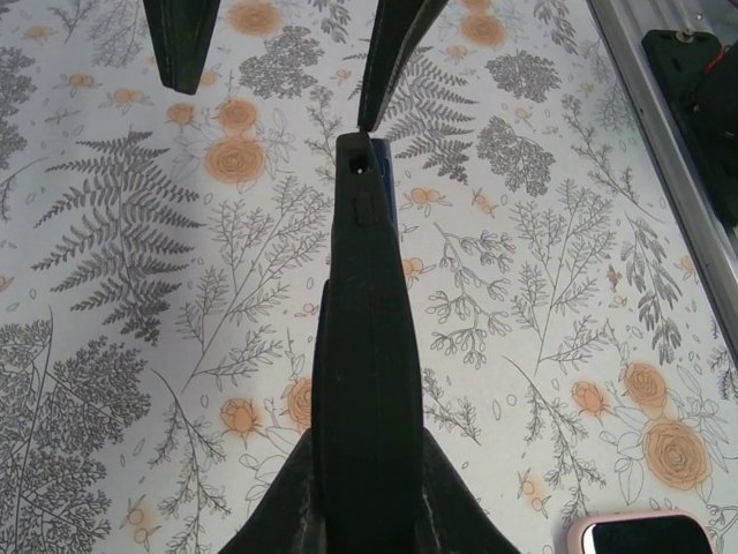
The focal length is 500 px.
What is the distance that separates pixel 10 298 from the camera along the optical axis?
28.0 cm

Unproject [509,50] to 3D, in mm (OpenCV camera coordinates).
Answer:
(120, -195, 429)

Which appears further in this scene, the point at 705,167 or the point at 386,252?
the point at 705,167

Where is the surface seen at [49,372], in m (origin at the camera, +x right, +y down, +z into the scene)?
(-0.174, 0.052, 0.266)

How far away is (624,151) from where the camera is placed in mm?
393

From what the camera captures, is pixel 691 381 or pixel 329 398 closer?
pixel 329 398

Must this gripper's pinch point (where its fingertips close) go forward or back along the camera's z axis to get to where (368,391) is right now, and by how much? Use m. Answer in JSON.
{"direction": "back", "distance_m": 0.021}

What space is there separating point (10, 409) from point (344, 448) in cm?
26.3

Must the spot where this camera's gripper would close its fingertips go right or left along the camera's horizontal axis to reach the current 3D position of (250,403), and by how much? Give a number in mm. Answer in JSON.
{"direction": "left", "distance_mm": 65}

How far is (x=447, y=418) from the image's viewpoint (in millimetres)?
283

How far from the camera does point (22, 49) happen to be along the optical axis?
361 millimetres

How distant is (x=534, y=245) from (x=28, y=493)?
0.325 metres

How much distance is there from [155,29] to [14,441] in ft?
0.707

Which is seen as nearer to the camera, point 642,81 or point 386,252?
point 386,252

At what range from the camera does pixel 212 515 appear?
0.246 meters

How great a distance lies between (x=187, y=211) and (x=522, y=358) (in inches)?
9.08

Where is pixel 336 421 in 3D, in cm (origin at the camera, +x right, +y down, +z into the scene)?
(-0.5, 2.1, 7.3)

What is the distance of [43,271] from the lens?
29.0 centimetres

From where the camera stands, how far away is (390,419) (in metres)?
0.073

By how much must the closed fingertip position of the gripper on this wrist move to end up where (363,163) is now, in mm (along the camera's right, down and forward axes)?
(-1, -65, 40)

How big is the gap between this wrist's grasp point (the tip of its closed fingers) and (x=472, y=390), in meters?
0.209

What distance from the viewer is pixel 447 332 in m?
0.306

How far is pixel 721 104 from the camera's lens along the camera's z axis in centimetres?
37.9

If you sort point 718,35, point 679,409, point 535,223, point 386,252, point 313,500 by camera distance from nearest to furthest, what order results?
point 313,500
point 386,252
point 679,409
point 535,223
point 718,35

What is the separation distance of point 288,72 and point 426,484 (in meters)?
0.375

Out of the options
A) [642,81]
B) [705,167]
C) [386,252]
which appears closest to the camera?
[386,252]

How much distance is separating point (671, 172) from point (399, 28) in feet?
1.065
